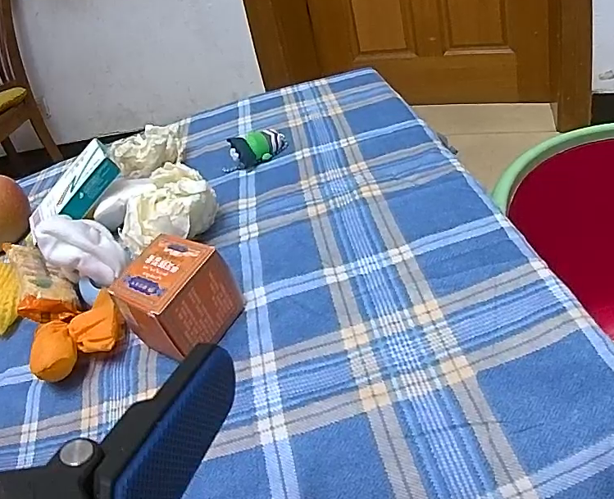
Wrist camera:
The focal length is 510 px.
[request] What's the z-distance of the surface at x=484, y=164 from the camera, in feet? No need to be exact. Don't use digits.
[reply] four feet
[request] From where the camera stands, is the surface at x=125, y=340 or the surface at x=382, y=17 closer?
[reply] the surface at x=125, y=340
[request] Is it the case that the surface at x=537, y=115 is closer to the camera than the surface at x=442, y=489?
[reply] no
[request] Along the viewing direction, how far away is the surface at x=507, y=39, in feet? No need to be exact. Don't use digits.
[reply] five feet
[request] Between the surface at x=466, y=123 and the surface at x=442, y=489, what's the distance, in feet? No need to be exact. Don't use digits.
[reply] five feet
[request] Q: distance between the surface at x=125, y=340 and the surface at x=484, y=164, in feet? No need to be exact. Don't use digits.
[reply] four feet
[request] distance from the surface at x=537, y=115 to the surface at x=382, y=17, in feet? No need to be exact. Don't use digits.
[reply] two feet
